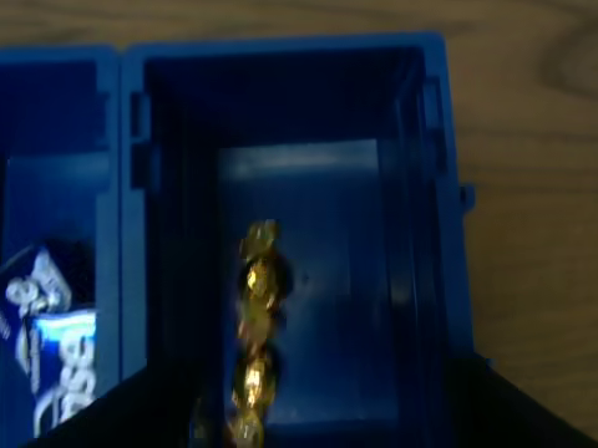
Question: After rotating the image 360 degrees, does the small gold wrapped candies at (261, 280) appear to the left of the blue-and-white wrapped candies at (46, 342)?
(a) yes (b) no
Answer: (b)

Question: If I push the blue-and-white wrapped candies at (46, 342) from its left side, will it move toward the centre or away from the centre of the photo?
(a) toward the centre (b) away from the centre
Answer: (a)

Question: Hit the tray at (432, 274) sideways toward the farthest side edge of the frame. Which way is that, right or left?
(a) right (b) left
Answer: (b)

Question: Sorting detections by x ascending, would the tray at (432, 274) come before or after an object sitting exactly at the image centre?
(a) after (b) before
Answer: (a)

